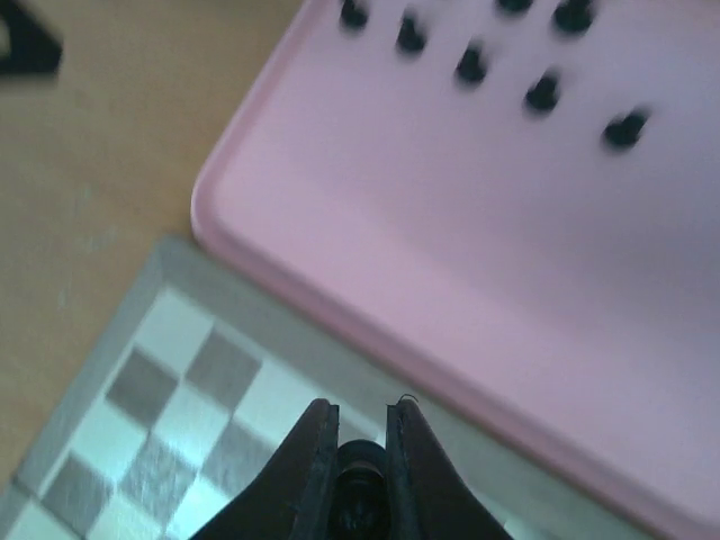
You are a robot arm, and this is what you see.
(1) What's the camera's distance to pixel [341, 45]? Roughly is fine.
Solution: In camera coordinates, pixel [341, 45] has a depth of 24 centimeters.
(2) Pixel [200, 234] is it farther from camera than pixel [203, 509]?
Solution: yep
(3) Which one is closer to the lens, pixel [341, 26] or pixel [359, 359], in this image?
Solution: Between pixel [341, 26] and pixel [359, 359], the one closer to the camera is pixel [359, 359].
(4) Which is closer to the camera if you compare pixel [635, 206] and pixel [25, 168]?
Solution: Between pixel [635, 206] and pixel [25, 168], the one more in the foreground is pixel [635, 206].
